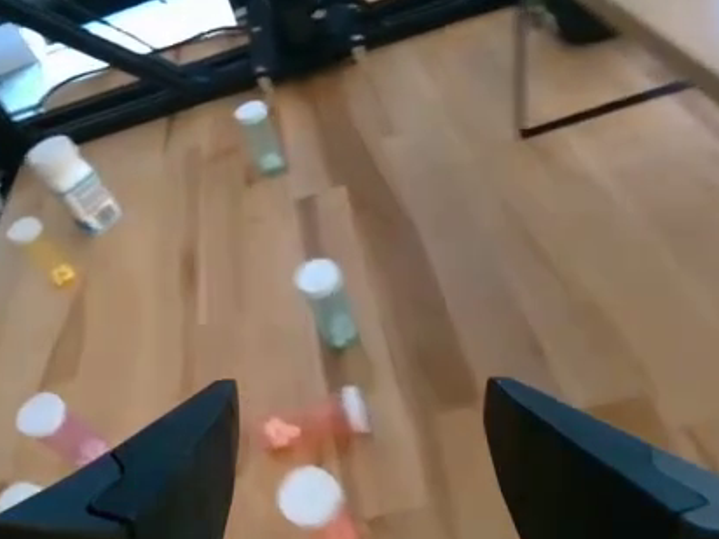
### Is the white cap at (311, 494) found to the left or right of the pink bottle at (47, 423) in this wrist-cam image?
right

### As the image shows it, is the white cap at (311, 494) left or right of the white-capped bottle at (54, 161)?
right

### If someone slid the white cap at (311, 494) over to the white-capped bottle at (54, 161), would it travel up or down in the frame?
up

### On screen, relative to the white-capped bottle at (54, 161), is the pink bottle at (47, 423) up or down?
down

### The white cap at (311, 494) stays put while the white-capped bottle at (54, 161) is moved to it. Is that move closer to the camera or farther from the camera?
closer

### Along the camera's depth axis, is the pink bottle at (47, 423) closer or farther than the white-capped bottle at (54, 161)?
closer

